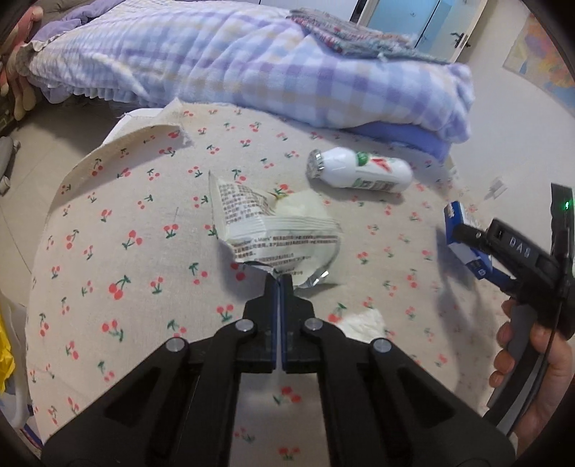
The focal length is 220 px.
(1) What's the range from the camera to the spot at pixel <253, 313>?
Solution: 0.089 m
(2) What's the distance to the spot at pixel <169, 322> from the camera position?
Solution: 0.115 m
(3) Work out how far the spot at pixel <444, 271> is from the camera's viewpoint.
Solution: 0.194 m
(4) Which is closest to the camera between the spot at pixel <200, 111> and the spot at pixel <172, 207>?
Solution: the spot at pixel <172, 207>
